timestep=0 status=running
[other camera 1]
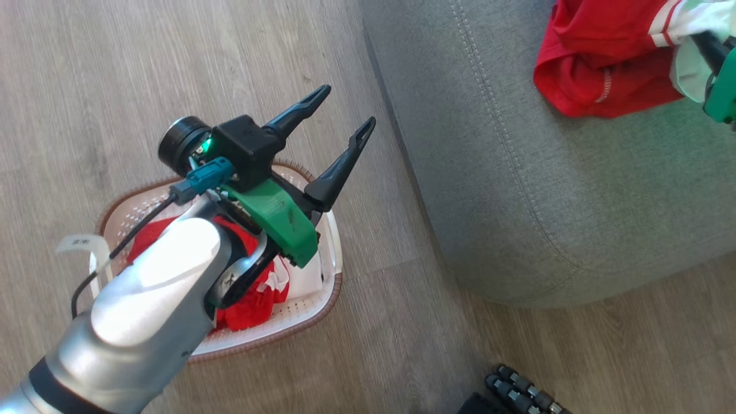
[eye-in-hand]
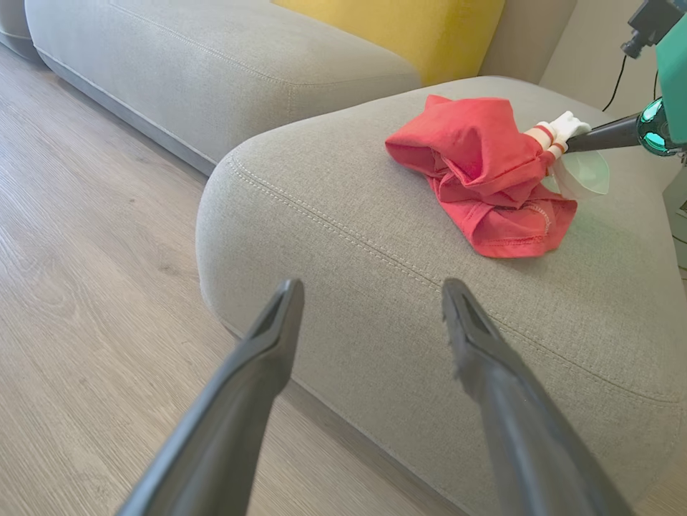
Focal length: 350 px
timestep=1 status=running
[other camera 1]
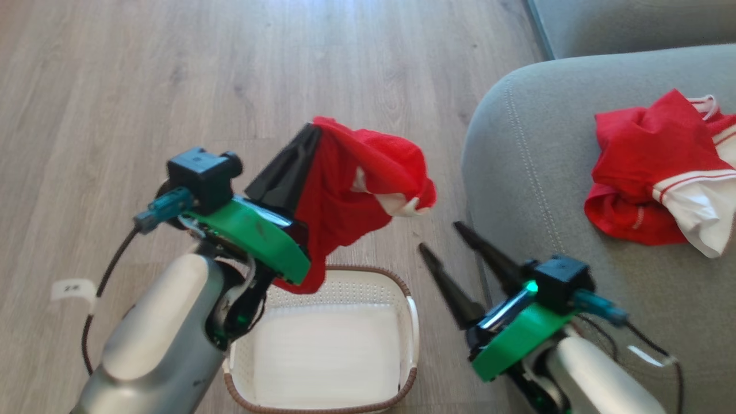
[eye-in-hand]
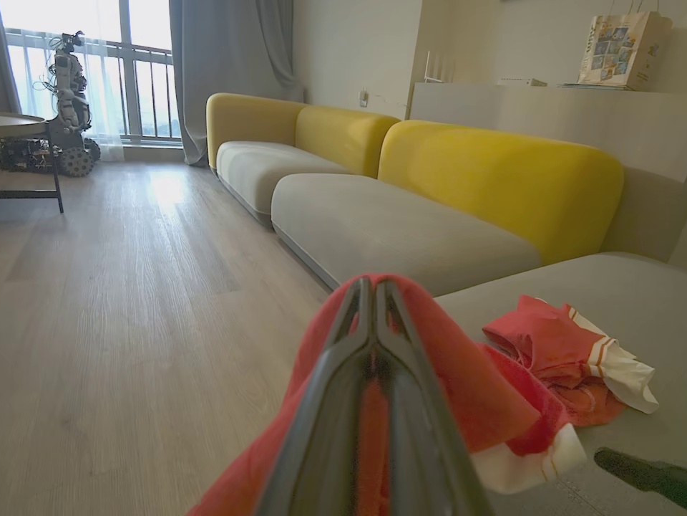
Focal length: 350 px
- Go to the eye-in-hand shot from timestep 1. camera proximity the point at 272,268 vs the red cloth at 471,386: the red cloth at 471,386
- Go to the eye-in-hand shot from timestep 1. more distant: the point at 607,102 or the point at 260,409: the point at 607,102
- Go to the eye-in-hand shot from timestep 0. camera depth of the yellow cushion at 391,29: 949 millimetres
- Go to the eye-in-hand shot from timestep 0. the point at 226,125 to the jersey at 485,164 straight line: 598 millimetres
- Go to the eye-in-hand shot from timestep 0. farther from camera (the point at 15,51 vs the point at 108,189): the point at 15,51
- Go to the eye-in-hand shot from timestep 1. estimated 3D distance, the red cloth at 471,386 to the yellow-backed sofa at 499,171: 1288 millimetres
